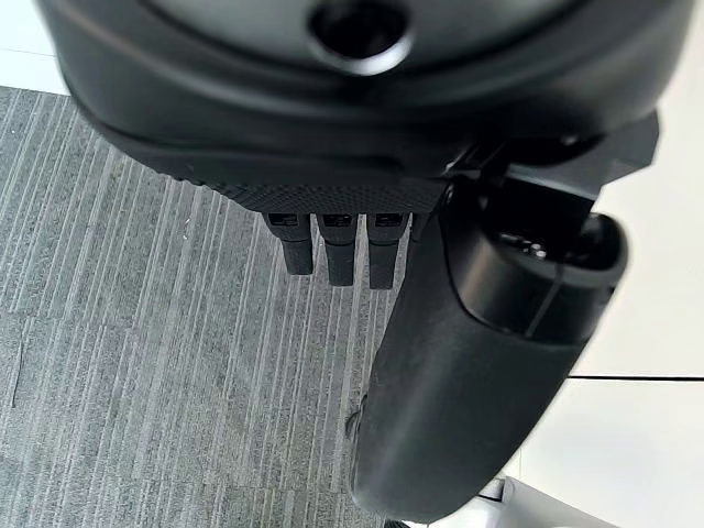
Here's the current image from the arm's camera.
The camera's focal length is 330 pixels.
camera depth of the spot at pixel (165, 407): 51.7 cm.
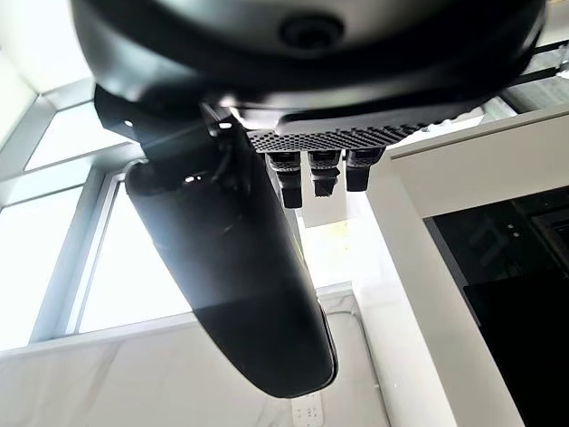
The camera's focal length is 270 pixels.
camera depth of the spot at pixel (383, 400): 59.1 cm.
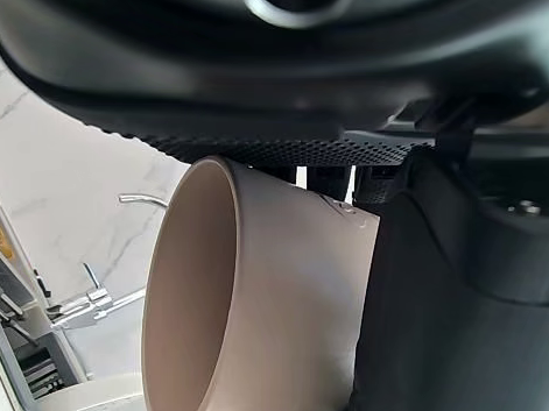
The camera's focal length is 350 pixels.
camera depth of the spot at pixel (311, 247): 9.6 cm.
